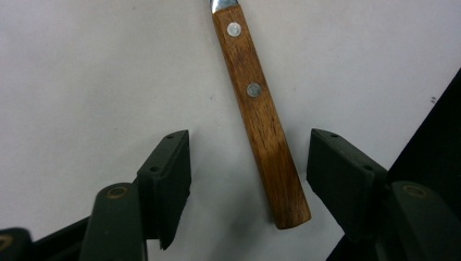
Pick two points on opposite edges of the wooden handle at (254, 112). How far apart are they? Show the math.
Physical size ≈ 1.4 cm
Edges: (242, 117), (274, 106)
Size in the image = √((274 - 242)² + (117 - 106)²) = 34 px
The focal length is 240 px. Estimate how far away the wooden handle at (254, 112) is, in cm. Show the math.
Depth = focal length · physical size / size in the image = 240 · 1.4 / 34 = 9.9 cm
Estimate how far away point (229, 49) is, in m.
0.10
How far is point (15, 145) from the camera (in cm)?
10.7
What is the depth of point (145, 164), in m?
0.07
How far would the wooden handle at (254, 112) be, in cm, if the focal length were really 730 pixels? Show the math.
Depth = focal length · physical size / size in the image = 730 · 1.4 / 34 = 30.1 cm
